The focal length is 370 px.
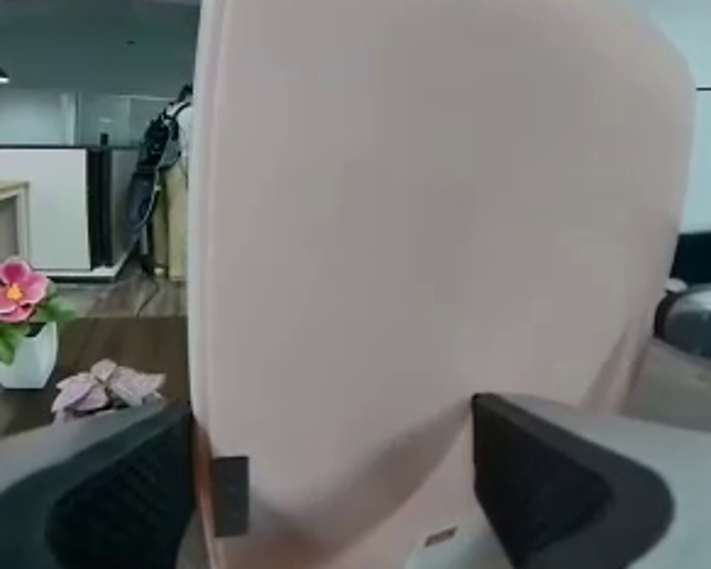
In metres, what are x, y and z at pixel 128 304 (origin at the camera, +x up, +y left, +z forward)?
(-0.165, 1.443, 2.134)

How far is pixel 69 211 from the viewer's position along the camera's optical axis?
208.6 centimetres

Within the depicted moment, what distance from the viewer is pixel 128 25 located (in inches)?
161.47

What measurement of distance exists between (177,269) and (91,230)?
0.69 meters

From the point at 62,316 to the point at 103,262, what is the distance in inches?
102.05

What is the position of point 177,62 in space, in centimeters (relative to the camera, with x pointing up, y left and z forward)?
(332.4, 272.2, 456.1)

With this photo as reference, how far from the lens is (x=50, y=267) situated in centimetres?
216.4

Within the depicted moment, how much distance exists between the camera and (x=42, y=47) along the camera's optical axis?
3.70m

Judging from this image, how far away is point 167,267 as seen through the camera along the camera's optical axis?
2.64m

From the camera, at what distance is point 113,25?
401.6 cm

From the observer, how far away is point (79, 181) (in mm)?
2044

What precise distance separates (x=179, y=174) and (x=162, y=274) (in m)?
0.83

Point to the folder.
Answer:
[419, 240]

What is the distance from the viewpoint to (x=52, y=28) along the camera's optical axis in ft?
12.01
